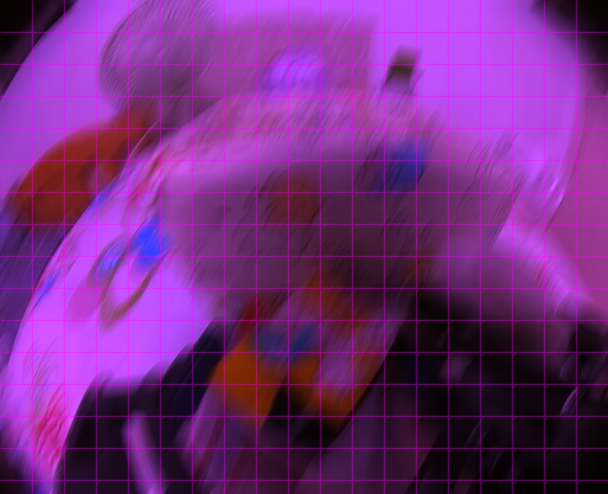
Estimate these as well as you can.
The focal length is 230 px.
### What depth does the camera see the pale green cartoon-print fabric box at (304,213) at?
About 3.4 inches.

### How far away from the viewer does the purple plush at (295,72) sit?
The camera is 13.5 inches from the purple plush at (295,72).

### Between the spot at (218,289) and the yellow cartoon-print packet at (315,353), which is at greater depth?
It would be the spot at (218,289).

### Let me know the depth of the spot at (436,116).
19.3 inches, roughly.

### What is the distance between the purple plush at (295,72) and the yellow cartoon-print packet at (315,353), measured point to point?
Estimated: 19.2 inches.

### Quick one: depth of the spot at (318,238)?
That's 3.9 inches.

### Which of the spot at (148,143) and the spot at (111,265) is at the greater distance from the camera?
The spot at (148,143) lies farther out.

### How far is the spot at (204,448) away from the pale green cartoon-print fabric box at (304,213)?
It's about 4.9 inches.

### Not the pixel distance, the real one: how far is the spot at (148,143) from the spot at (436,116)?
They're about 31.0 inches apart.

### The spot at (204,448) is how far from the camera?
Roughly 3.3 inches.

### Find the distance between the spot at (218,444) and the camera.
It's about 3.4 inches away.

